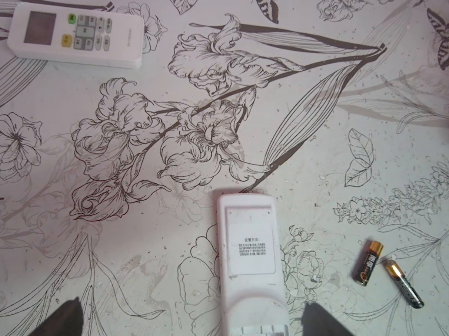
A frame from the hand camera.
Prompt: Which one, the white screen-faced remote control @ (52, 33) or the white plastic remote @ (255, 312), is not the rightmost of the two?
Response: the white screen-faced remote control

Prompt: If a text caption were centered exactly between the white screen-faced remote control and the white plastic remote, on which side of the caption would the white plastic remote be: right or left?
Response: right

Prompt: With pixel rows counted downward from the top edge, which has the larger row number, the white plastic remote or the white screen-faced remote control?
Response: the white plastic remote

